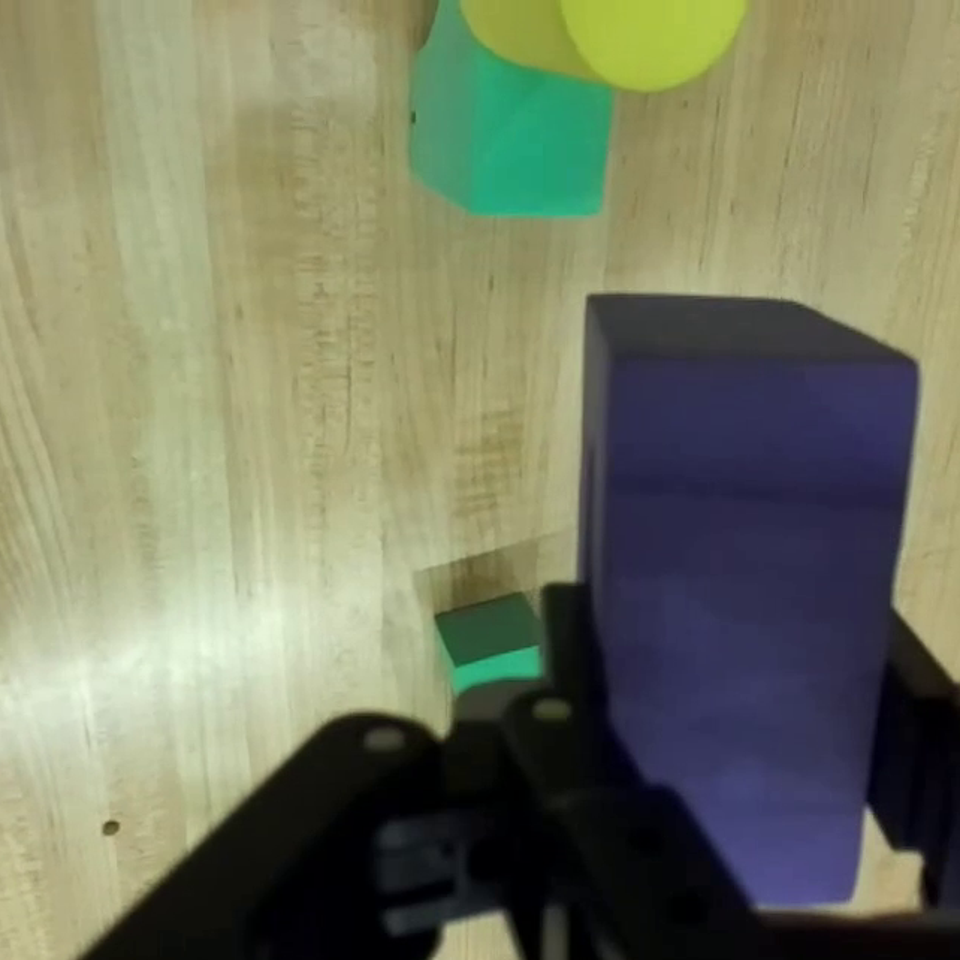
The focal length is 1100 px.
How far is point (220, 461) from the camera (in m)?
0.38
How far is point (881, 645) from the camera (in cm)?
14.4
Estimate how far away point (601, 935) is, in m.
0.09
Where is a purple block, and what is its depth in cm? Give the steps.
Position in the image: (752, 492)
Opposite edges: (591, 596), (889, 609)
Span in pixels = sqrt((889 - 591)^2 + (609 - 596)^2) = 298 px
True span ≈ 3.9 cm
Distance from the camera = focal length * true span / span in pixels = 1100 * 3.9 / 298 = 14.4 cm
